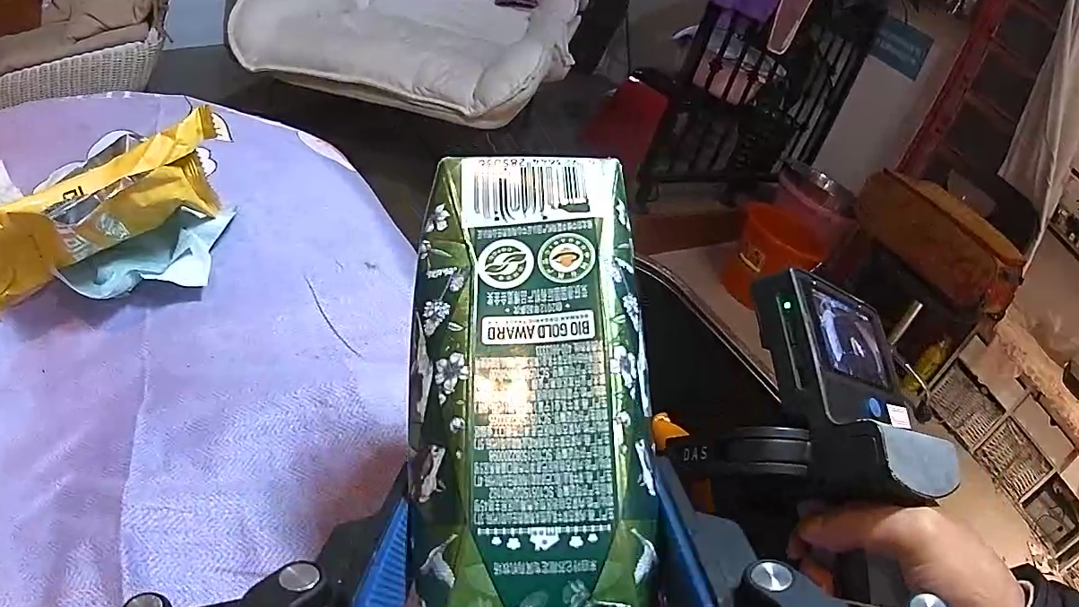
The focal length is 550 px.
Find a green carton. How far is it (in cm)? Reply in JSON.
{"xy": [531, 429], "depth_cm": 10.1}
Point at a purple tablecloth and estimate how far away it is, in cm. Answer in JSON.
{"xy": [88, 447], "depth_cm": 16.0}
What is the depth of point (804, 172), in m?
1.783
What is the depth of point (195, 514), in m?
0.151
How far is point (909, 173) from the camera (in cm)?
156.9
